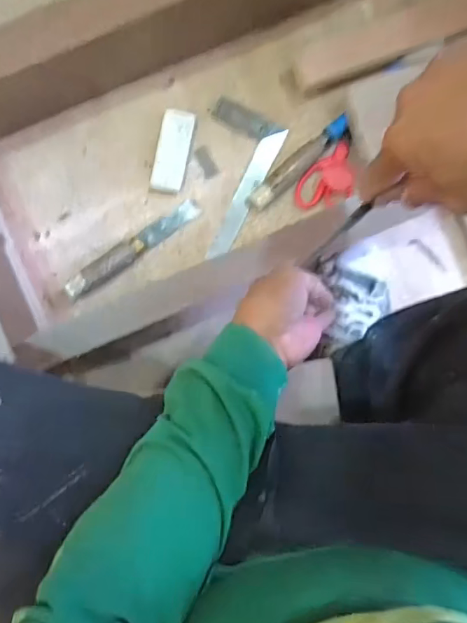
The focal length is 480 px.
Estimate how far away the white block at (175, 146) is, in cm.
63.1
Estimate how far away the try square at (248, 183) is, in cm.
64.3
